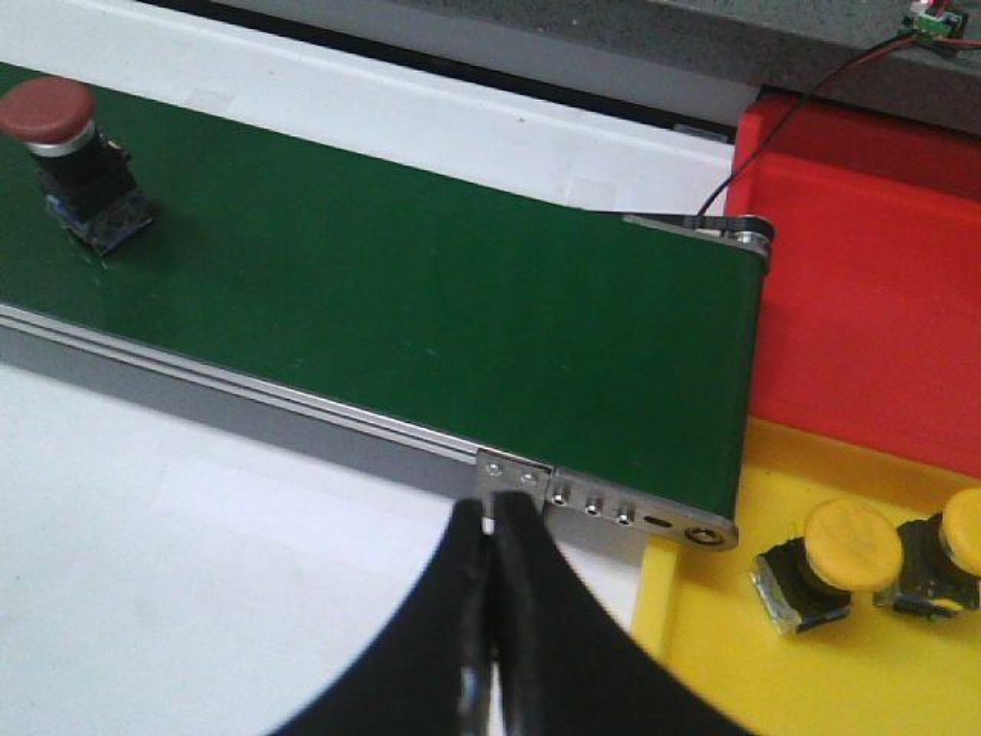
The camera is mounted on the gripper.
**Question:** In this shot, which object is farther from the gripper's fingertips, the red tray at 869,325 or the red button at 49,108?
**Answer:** the red tray

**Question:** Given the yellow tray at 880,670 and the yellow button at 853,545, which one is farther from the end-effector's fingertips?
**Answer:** the yellow tray

